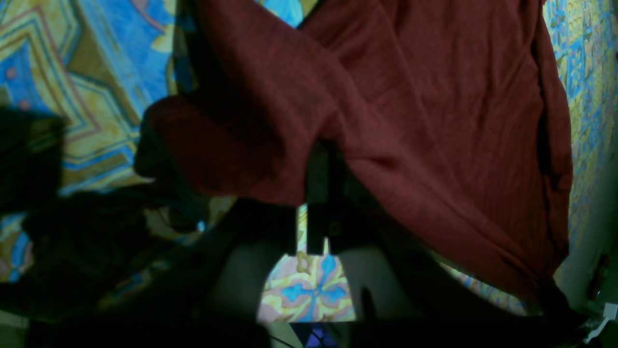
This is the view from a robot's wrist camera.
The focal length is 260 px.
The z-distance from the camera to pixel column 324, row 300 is 19.9 cm.
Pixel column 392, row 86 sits 17.2 cm from the camera.
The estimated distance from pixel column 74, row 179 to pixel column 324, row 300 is 16.9 cm.
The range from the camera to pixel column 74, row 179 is 10.7 cm.
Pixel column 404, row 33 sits 17.7 cm from the camera.
